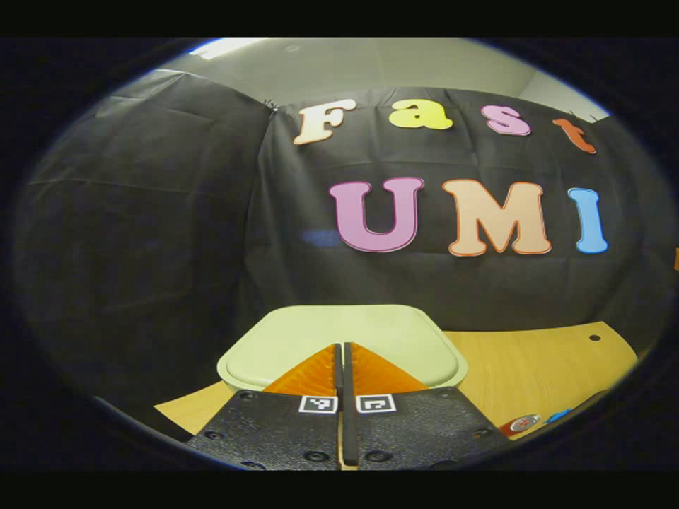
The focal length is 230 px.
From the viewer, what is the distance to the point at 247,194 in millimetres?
818

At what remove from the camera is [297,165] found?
0.82m

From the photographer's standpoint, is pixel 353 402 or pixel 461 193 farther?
pixel 461 193

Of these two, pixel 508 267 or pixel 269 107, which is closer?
pixel 508 267

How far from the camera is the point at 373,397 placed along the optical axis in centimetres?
7.1

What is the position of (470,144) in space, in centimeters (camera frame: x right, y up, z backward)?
(42.9, 41.5, -55.6)

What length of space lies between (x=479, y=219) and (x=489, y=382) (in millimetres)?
530

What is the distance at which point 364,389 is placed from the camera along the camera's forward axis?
0.279ft

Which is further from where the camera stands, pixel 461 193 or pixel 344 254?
pixel 344 254

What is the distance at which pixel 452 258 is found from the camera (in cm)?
61.9

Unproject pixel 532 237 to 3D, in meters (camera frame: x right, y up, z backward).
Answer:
(0.583, 0.060, -0.483)

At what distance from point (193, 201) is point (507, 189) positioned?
0.98m

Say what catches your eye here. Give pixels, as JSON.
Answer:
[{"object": "desktop garbage bin", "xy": [230, 372]}, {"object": "wooden counter", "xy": [527, 360]}]

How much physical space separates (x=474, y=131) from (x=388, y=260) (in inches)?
23.79

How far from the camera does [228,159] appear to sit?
70.3 cm

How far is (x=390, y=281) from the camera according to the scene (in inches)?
28.36

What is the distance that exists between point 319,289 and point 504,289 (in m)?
0.66

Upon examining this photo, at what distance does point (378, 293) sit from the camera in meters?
0.74
